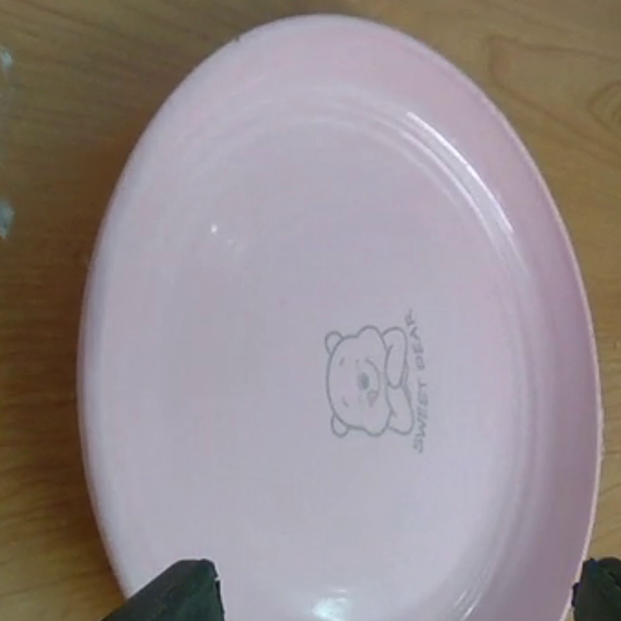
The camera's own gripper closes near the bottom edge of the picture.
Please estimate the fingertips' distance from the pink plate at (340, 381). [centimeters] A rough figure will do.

The gap is 11 cm.

